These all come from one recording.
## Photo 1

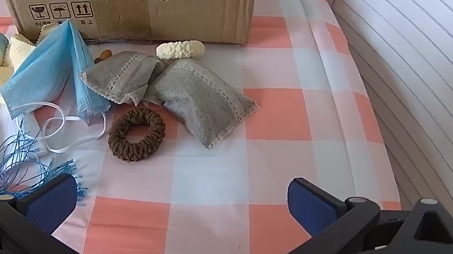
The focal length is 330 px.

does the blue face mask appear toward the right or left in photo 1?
Left.

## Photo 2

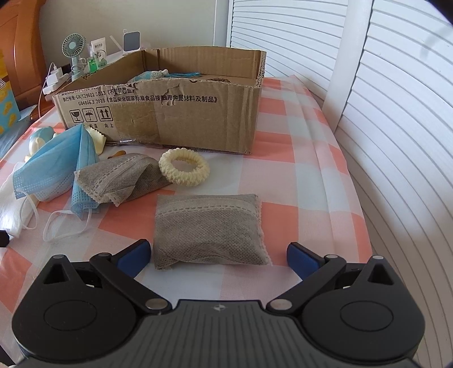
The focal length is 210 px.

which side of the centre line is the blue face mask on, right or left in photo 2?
Left.

